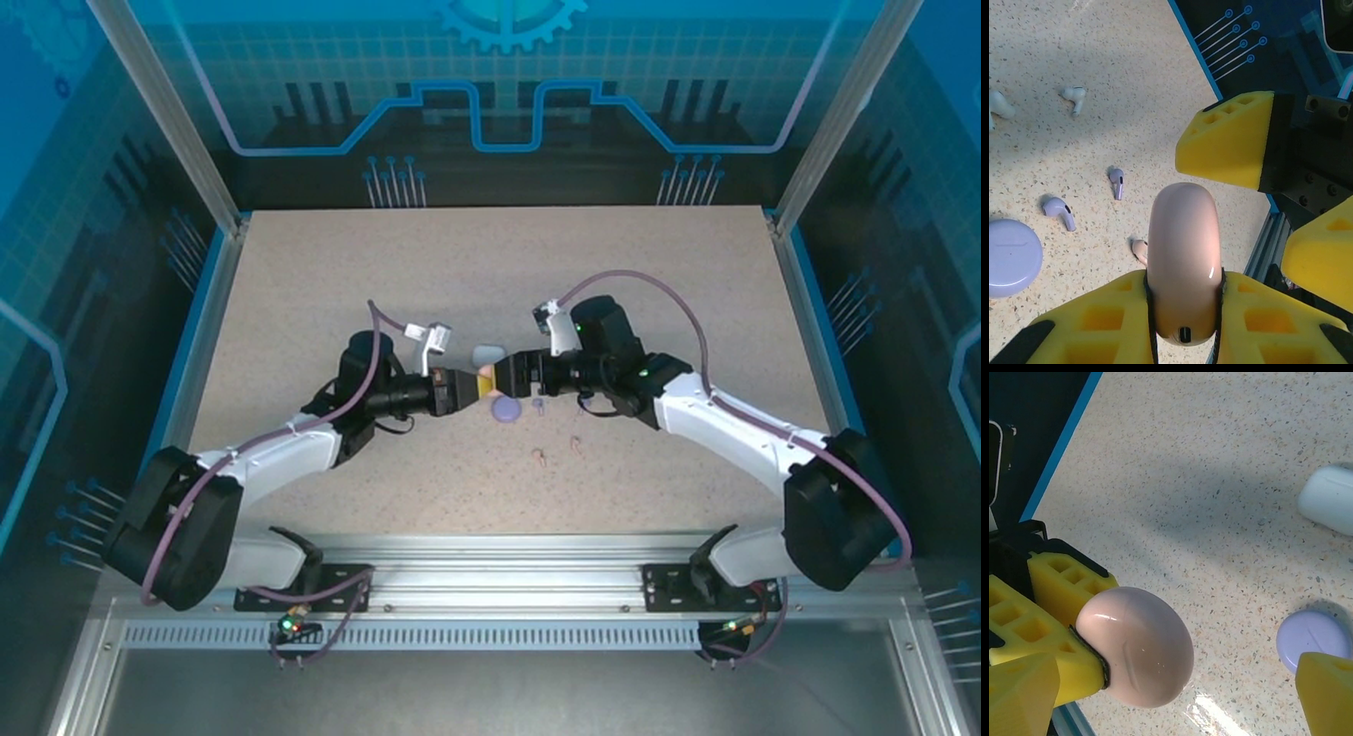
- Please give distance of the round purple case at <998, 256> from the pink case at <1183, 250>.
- Approx. 15.5 cm.
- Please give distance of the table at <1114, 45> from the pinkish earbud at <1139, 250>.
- Approx. 28.0 cm.
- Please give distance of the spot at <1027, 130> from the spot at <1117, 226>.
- Approx. 11.8 cm.
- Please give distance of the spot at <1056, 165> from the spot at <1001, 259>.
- Approx. 10.1 cm.
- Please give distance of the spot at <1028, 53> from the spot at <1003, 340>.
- Approx. 24.3 cm.
